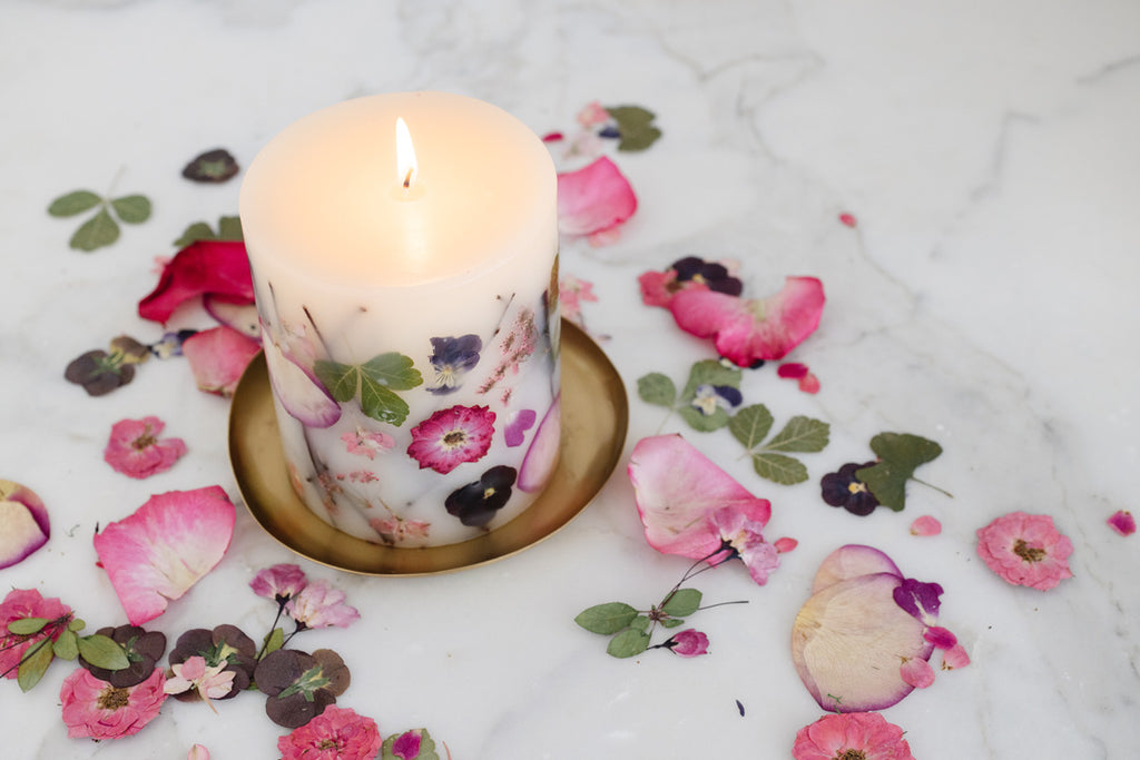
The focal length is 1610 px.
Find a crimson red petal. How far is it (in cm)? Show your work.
Location: (200, 277)
Opposite edges: (139, 303), (247, 257)
Size in pixels = sqrt((247 - 139)**2 + (303 - 257)**2) = 117 px
Actual size ~ 4.0 cm
Distance from the camera = focal length * actual size / size in pixels = 1610 * 4.0 / 117 = 55.0 cm
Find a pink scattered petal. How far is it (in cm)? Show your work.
Location: (752, 319)
Opposite edges: (677, 323), (822, 313)
Size in pixels = sqrt((822 - 677)**2 + (323 - 313)**2) = 145 px
Actual size ~ 4.9 cm
Distance from the camera = focal length * actual size / size in pixels = 1610 * 4.9 / 145 = 54.4 cm
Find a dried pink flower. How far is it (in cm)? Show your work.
Location: (108, 706)
Opposite edges: (62, 709), (165, 699)
Size in pixels = sqrt((165 - 62)**2 + (709 - 699)**2) = 103 px
Actual size ~ 2.9 cm
Distance from the camera = focal length * actual size / size in pixels = 1610 * 2.9 / 103 = 45.3 cm
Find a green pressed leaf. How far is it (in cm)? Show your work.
Location: (896, 466)
Opposite edges: (874, 496), (916, 435)
Size in pixels = sqrt((916 - 874)**2 + (496 - 435)**2) = 74 px
Actual size ~ 2.4 cm
Distance from the camera = focal length * actual size / size in pixels = 1610 * 2.4 / 74 = 52.2 cm
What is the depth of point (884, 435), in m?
0.516
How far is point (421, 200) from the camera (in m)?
0.432
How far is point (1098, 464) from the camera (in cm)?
51.1
